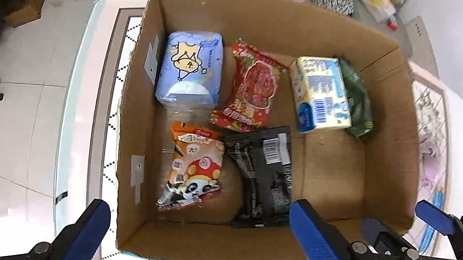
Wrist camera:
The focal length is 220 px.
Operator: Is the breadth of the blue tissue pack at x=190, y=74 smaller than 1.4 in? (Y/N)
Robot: N
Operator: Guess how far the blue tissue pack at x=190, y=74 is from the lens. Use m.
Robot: 0.246
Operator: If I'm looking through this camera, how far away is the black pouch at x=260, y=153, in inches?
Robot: 9.8
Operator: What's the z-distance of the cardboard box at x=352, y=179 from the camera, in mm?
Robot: 267
